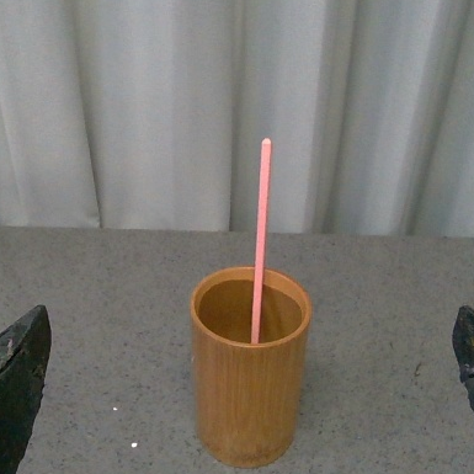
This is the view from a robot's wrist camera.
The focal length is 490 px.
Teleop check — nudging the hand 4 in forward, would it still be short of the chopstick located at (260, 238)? Yes.
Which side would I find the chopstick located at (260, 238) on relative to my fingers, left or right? right
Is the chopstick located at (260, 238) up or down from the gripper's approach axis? down
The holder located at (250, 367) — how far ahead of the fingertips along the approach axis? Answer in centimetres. 14.3
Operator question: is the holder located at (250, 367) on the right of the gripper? Yes.
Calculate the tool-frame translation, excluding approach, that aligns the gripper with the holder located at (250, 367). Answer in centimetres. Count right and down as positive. [2.2, 17.3]
